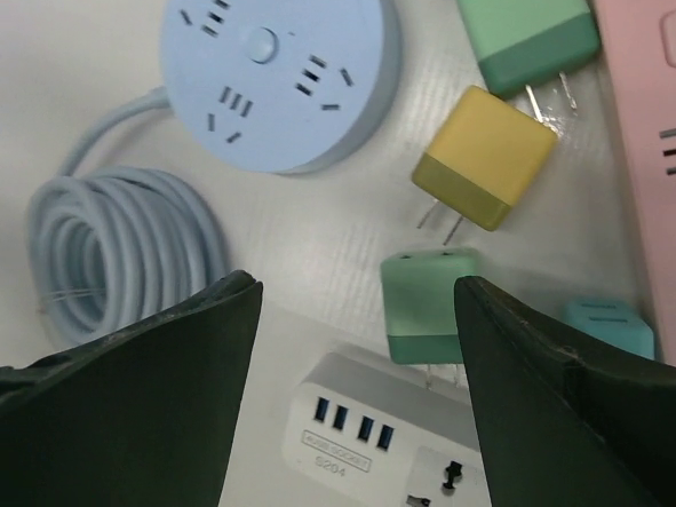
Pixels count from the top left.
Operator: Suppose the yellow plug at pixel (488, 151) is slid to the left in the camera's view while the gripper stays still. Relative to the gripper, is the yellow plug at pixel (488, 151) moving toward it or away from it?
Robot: toward it
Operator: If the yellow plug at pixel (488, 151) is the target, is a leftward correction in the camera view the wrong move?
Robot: yes
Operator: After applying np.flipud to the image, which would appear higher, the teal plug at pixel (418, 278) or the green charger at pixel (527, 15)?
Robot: the teal plug
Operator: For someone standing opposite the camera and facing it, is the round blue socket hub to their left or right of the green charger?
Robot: right
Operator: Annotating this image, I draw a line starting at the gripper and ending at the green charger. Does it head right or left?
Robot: right
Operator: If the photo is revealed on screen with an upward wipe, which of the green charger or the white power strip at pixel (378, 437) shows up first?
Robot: the white power strip
